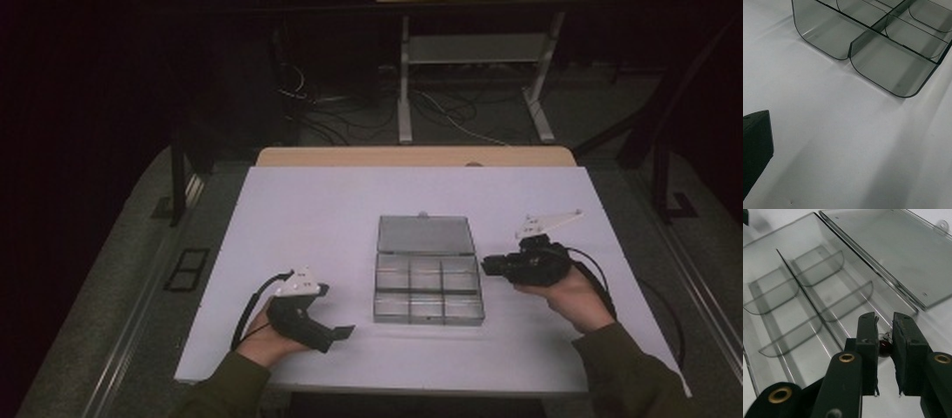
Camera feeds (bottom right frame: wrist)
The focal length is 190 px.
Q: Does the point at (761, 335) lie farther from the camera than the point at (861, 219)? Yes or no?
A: No.
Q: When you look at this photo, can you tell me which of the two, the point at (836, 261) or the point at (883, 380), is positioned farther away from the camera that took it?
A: The point at (836, 261).
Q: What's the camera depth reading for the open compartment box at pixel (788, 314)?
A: Roughly 0.214 metres.
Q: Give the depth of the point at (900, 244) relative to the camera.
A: Roughly 0.237 metres.
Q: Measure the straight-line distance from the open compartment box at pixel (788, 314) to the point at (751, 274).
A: Roughly 0.079 metres.
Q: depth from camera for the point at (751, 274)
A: Roughly 0.245 metres.
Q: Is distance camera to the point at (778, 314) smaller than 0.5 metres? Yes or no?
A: Yes.
